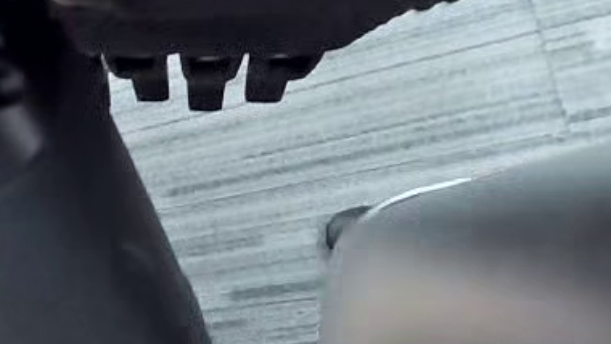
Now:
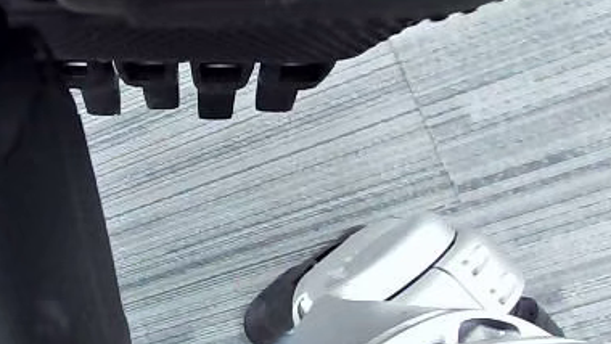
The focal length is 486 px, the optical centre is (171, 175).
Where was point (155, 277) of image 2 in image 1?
[229, 179]
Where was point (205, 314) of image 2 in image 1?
[273, 221]
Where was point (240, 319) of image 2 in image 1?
[313, 230]
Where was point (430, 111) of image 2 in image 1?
[551, 35]
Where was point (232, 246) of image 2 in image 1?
[314, 156]
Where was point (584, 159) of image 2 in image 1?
out of view
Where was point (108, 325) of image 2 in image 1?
on the gripper
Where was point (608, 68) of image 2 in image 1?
out of view
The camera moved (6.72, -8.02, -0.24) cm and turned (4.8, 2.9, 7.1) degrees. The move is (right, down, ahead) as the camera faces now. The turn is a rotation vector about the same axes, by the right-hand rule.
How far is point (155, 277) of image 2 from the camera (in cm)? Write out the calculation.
In image 1: (229, 179)
Lens distortion: small
With the camera's turn undone = (229, 179) rotated by (-4.8, -2.9, -7.1) degrees = (207, 214)
Disparity in y = 214 - 277 = -63 px
Pixels from centre = 214 - 175 = 39 px
Depth = (focal length · move down - pixels from centre · move ahead) / disparity = (486 · (-8.02) - 39 · (-0.24)) / (-63) = (-3897.72 - (-9.36)) / (-63) = -3888.36 / (-63) = 61.7 cm
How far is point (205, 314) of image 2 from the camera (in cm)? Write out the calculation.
In image 1: (273, 221)
Lens distortion: small
With the camera's turn undone = (273, 221) rotated by (-4.8, -2.9, -7.1) degrees = (256, 250)
Disparity in y = 250 - 314 = -64 px
Pixels from centre = 250 - 175 = 75 px
Depth = (focal length · move down - pixels from centre · move ahead) / disparity = (486 · (-8.02) - 75 · (-0.24)) / (-64) = (-3897.72 - (-18)) / (-64) = -3879.72 / (-64) = 60.6 cm
